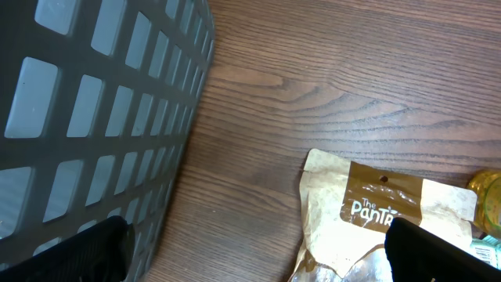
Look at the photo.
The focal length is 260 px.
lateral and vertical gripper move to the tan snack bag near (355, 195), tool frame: Right 99 mm and down 79 mm.
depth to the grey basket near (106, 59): 114 mm.
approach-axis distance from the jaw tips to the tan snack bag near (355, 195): 123 mm.
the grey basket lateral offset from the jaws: Left 65 mm.
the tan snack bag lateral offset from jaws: Right 99 mm.
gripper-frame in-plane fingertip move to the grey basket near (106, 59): Left 65 mm and up 56 mm.
